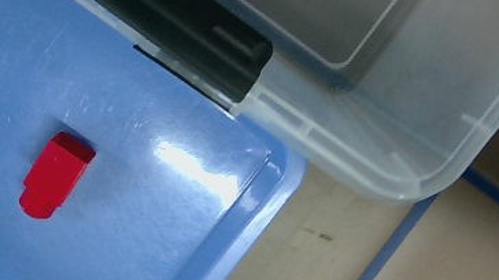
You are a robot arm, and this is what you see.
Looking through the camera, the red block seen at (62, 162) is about 441 mm away.
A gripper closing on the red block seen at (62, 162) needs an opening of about 31 mm.
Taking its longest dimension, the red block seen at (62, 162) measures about 61 mm.
